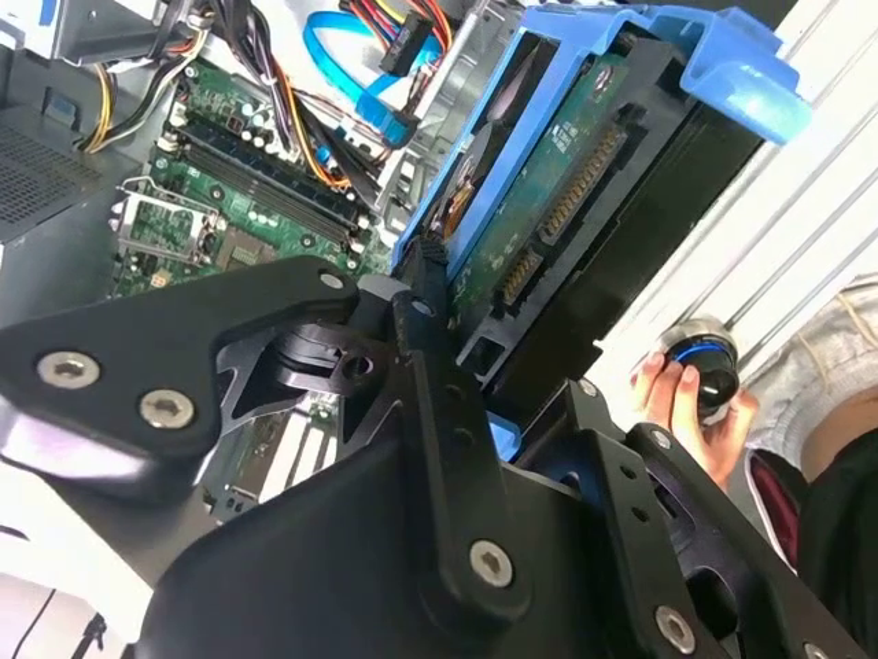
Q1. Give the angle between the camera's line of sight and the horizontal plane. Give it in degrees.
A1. Around 59°

